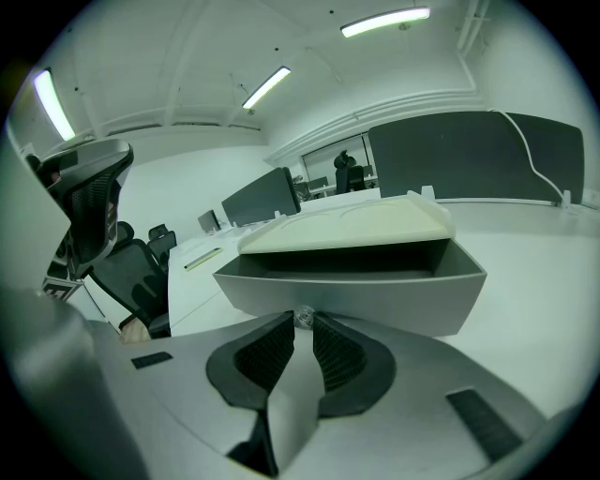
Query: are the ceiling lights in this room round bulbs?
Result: no, they're long strip lights
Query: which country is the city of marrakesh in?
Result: marrakesh is in morocco.
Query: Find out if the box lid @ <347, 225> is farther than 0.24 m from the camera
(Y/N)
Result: N.
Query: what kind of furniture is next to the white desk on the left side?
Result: a black mesh office chair
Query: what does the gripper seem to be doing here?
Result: it looks like it's opening or closing a drawer-like grey box by its small knob.
